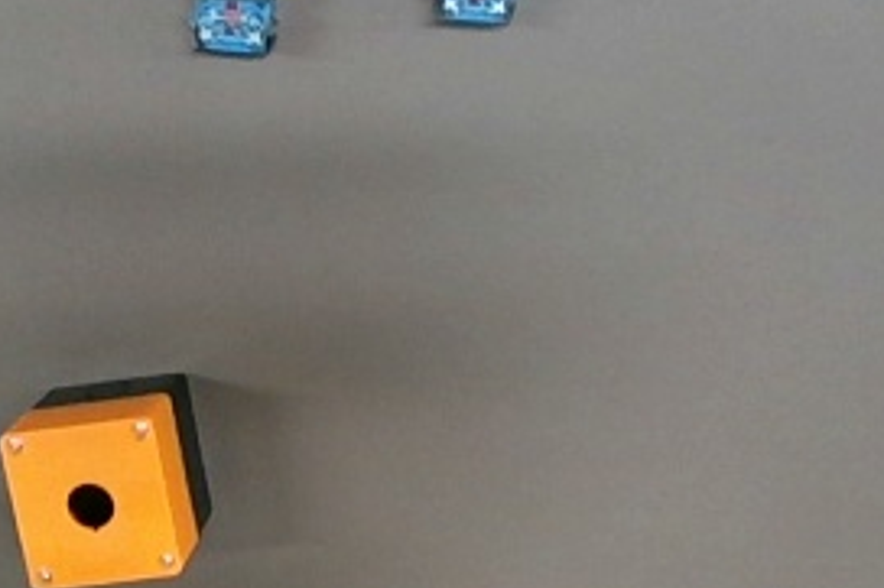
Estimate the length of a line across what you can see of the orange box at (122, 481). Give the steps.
Real span ≈ 8.9 cm
Edge pixels: (12, 500), (204, 468)
Span in pixels = √((204 - 12)² + (500 - 468)²) = 195 px
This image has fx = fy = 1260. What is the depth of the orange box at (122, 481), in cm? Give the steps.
Depth = focal length × real span / span in pixels = 1260 × 8.9 / 195 = 57.5 cm
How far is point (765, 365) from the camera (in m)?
0.62
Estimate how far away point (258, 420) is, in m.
0.63
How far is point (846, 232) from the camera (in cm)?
60.9
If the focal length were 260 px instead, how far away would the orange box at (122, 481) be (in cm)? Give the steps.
Depth = focal length × real span / span in pixels = 260 × 8.9 / 195 = 11.9 cm
